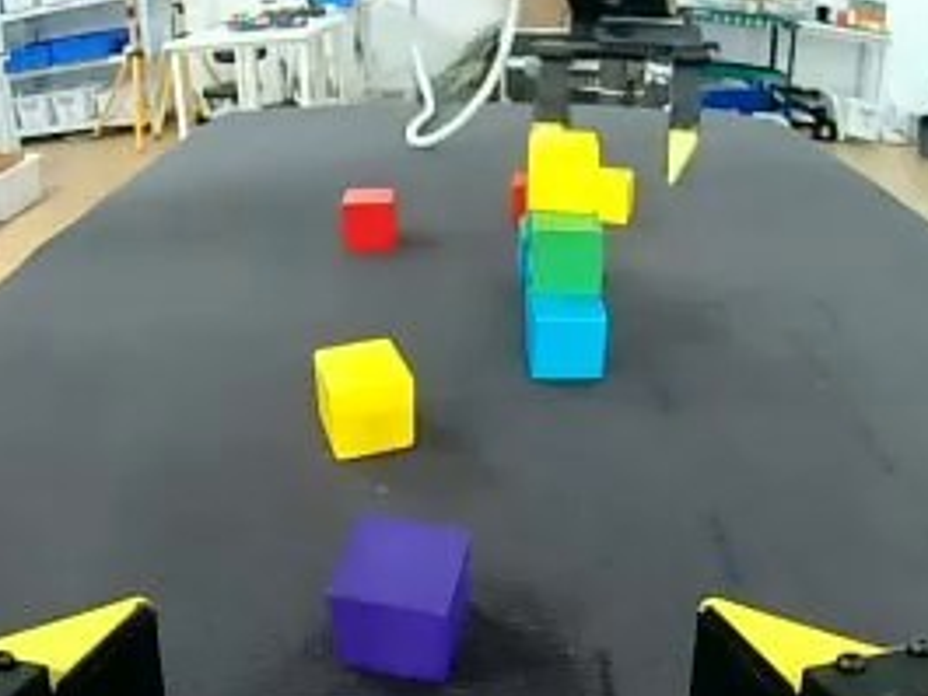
With the gripper opened to 20mm, will the purple cube fit between the fingers? no
